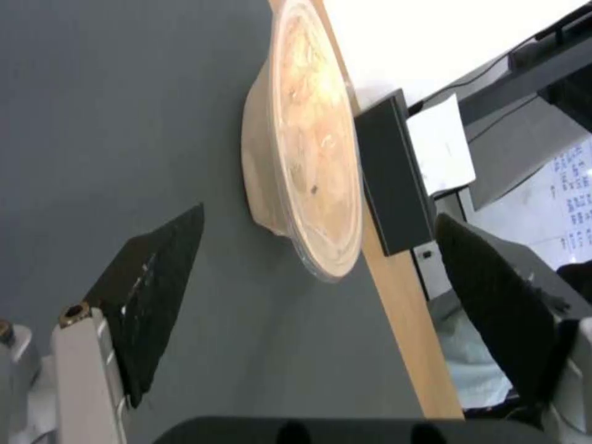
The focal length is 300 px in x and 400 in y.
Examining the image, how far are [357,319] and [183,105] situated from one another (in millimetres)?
276

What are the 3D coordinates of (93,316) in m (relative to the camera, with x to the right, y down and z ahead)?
(-0.049, 0.017, 0.073)

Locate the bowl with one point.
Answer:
(308, 154)

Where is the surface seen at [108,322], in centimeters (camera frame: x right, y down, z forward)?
(-4.6, 1.8, 7.4)

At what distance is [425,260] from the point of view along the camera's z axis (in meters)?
2.94

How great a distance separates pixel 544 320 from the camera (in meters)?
0.08

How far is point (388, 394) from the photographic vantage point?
1.331 ft

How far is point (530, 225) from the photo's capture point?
2274mm

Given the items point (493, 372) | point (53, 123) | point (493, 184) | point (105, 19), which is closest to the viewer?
point (53, 123)

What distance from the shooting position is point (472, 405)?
115.6 centimetres

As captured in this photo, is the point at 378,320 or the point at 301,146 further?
the point at 378,320

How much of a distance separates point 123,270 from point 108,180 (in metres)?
0.10

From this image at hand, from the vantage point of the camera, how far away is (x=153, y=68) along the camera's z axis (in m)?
0.20

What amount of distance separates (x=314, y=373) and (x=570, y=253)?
2.78 meters

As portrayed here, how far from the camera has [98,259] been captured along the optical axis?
0.488 ft

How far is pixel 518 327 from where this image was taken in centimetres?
8.5

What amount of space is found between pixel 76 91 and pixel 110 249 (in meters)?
0.07

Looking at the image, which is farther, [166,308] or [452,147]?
[452,147]
